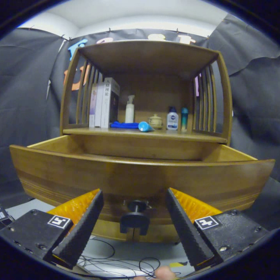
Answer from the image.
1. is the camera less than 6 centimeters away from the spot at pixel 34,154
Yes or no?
no
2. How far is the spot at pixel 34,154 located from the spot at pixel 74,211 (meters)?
0.127 meters
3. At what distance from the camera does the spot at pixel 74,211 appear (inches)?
3.2 inches
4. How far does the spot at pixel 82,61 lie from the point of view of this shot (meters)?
0.851 meters
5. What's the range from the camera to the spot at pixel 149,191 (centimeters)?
14.2 centimeters
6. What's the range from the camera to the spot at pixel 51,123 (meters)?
0.905 meters
